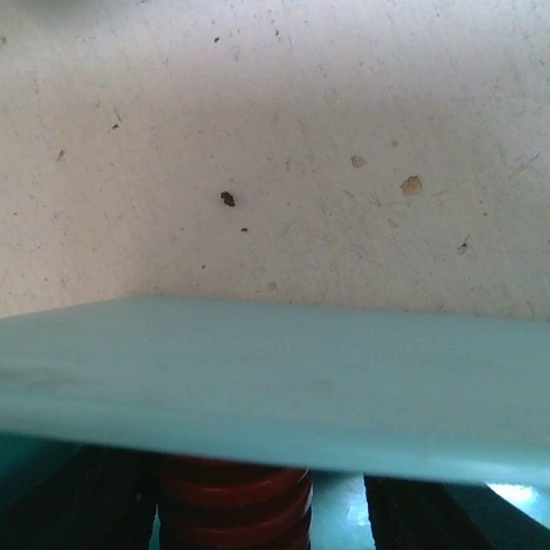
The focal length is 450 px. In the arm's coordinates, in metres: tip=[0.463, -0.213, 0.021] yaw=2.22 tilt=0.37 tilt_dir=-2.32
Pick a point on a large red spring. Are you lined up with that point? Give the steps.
Large red spring: pixel (218, 504)
Where the gripper would land: (268, 437)
Offset right in the image ≈ -0.007 m
Offset up in the image ≈ -0.002 m
Image right, in the arm's axes = (cos(yaw), sin(yaw)) = (cos(2.22), sin(2.22)) = (-0.605, 0.797)
Image up, in the arm's axes = (-sin(yaw), cos(yaw)) = (-0.797, -0.605)
Move = offset right · image right + offset up · image up = -0.007 · (-0.605, 0.797) + (-0.002) · (-0.797, -0.605) = (0.006, -0.004) m
Goal = tip + move = (0.463, -0.213) + (0.006, -0.004) = (0.469, -0.217) m
Distance to move = √(0.006² + (-0.004)²) = 0.007 m
Lined up (within 0.02 m)? 0.007 < 0.02, so yes
